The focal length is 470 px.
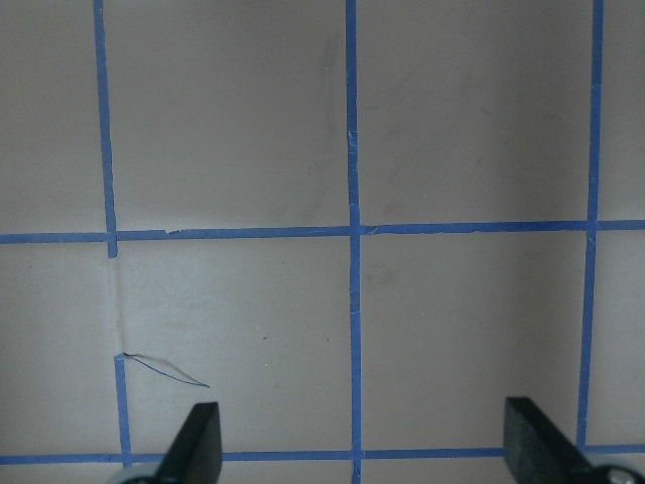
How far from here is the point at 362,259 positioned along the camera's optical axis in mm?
477

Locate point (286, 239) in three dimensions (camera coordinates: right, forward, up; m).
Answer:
(-0.038, 0.475, 0.003)

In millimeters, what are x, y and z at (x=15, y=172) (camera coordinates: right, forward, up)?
(-312, 471, 70)

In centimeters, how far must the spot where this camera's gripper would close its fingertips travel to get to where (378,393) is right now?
35.0

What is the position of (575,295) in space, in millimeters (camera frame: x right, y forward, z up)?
(257, 479, -55)

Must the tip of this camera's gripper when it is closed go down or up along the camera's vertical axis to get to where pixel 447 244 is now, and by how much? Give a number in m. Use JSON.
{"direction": "up", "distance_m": 0.055}

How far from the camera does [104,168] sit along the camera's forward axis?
1.539 ft

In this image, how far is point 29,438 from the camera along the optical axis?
501 millimetres

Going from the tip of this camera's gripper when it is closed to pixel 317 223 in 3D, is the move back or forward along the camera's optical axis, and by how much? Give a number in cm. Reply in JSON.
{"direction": "forward", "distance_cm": 31.3}

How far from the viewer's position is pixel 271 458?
501 millimetres

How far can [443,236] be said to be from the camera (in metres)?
0.473

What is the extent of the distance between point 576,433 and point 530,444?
1.477 feet

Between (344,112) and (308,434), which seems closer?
(344,112)

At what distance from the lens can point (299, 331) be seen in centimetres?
48.5

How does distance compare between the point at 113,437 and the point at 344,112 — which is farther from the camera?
the point at 113,437

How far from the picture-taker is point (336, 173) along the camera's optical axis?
0.467 meters

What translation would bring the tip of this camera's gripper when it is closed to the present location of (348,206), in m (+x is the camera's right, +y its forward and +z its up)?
(0.012, 0.311, 0.094)

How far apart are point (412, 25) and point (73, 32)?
12.99 inches

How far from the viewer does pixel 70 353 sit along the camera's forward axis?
19.31 inches

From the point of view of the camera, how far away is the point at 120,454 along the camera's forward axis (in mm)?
502

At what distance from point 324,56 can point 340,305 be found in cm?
24.6

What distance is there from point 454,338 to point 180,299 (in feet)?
0.934

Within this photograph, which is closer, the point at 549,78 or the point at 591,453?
the point at 549,78

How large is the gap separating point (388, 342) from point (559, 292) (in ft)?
0.597

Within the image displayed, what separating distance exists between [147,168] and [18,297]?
0.633 feet
